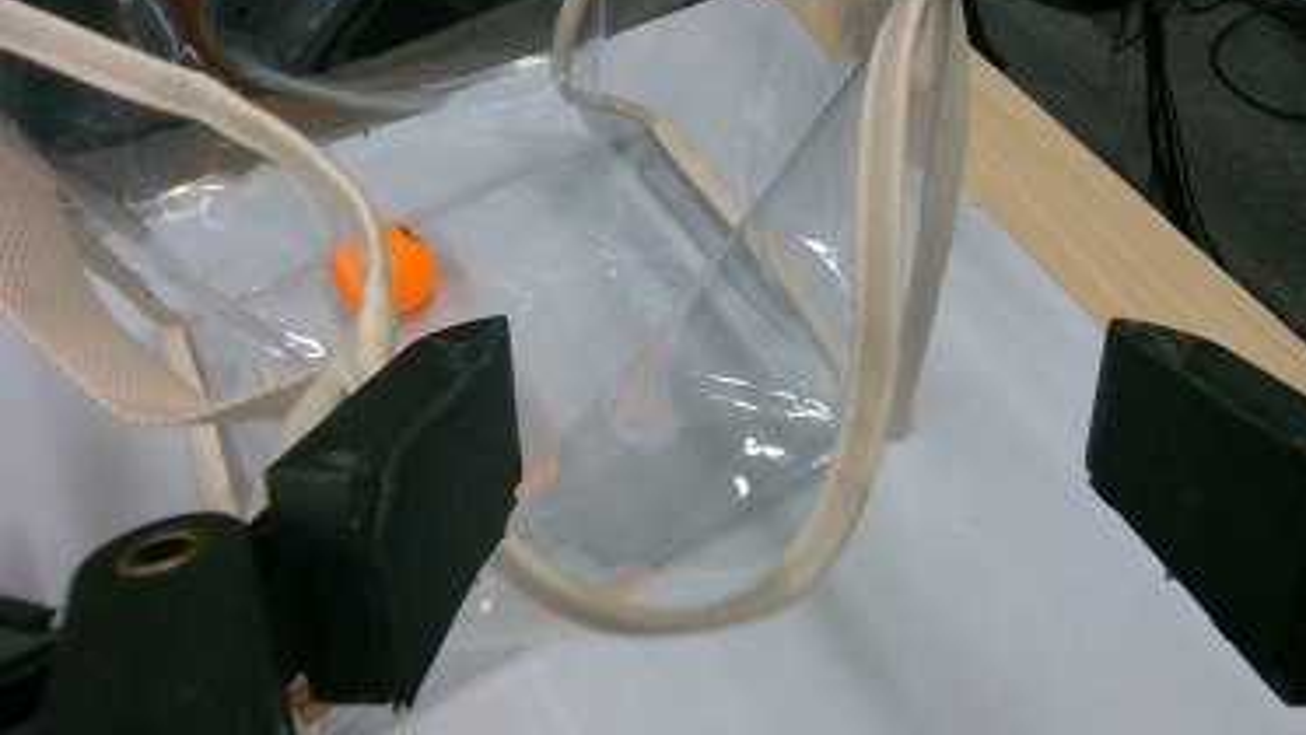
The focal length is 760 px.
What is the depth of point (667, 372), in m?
0.331
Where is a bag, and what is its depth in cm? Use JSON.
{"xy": [674, 183], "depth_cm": 38.3}
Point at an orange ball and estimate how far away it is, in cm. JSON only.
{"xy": [414, 264], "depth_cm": 32.5}
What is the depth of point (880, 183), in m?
0.147
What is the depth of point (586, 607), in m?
0.115
